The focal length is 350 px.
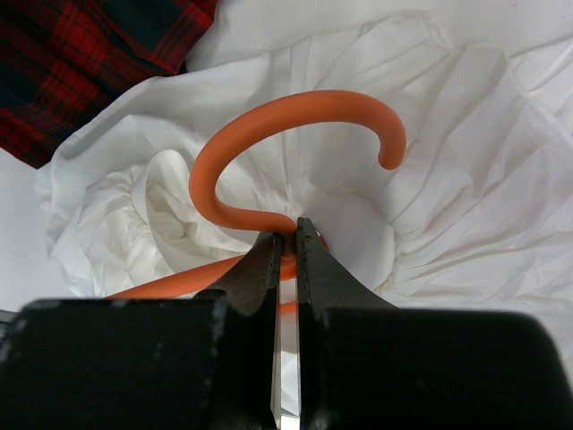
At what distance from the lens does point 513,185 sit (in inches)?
9.75

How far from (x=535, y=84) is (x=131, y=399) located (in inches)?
11.77

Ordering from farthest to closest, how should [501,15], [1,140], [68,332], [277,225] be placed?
[1,140] > [501,15] > [277,225] > [68,332]

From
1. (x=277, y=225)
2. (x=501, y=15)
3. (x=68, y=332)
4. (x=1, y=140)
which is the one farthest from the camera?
(x=1, y=140)

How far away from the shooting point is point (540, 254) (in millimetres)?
246

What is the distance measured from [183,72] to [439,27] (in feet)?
0.679

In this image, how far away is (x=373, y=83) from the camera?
0.874 ft

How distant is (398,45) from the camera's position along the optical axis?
0.260 meters

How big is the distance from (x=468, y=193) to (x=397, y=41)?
0.124 metres

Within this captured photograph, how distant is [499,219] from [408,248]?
0.221 ft

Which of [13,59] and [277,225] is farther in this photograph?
[13,59]

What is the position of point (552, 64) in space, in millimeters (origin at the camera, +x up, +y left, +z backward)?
(105, -180, -237)

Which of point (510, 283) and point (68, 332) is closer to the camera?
point (68, 332)

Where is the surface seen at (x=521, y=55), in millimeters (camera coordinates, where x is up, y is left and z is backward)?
(113, -161, -242)

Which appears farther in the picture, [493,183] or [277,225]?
[493,183]

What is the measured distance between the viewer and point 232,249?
0.247m

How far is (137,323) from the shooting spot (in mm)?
36

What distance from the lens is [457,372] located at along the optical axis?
3.6 cm

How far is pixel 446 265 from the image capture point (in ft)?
0.859

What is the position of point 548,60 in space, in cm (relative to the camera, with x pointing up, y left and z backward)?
(10.8, -17.7, -23.8)

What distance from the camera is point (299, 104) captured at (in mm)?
84

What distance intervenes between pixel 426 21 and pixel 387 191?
0.129m

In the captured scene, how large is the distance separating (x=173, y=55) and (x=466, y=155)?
0.233 m
